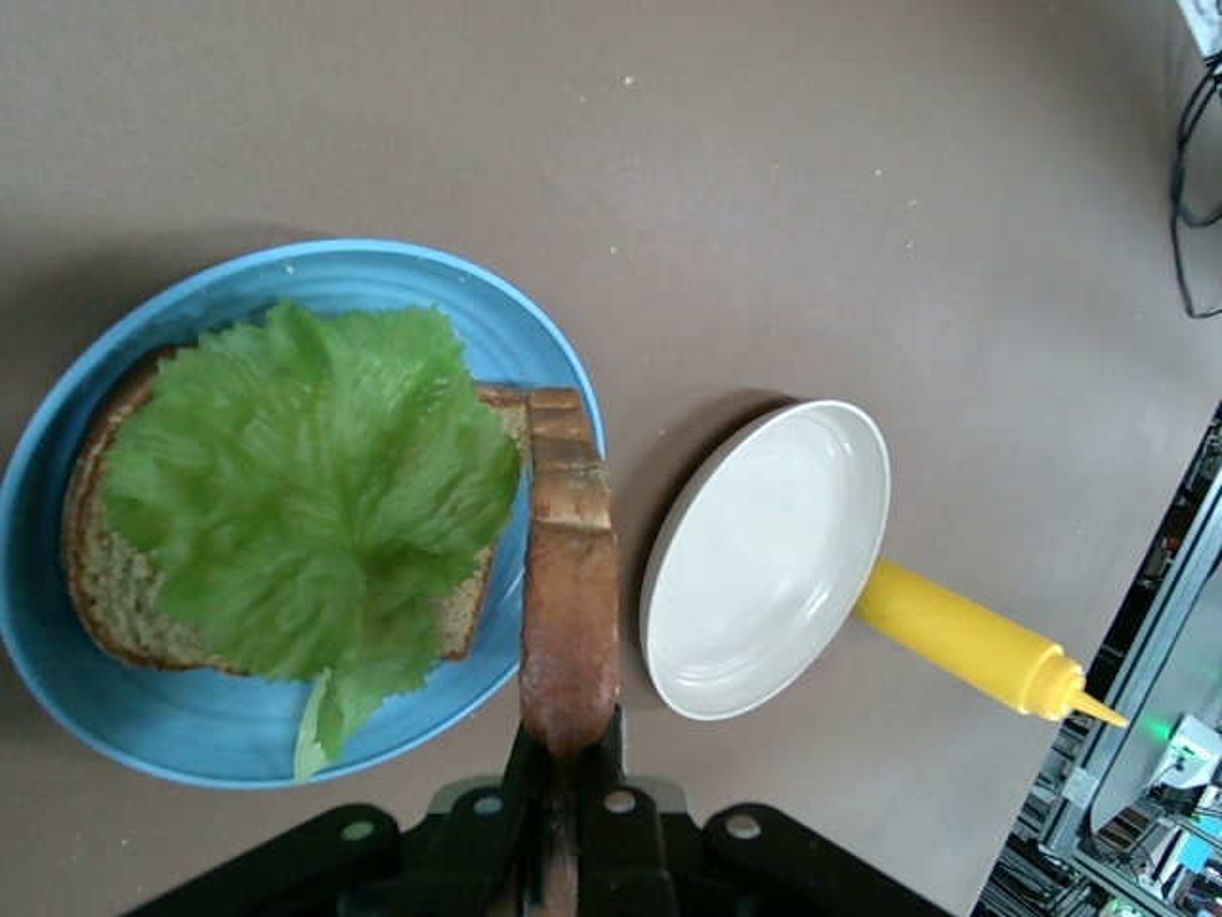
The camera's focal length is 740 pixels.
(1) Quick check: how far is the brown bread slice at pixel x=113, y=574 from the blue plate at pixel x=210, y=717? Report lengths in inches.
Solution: Close to 2.8in.
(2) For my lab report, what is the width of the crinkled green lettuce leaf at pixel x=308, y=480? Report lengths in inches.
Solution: 4.6in, roughly.
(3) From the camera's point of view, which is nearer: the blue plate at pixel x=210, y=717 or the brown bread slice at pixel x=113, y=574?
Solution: Going with the brown bread slice.
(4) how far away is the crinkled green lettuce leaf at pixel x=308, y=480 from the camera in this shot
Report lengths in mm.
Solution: Its depth is about 223mm.
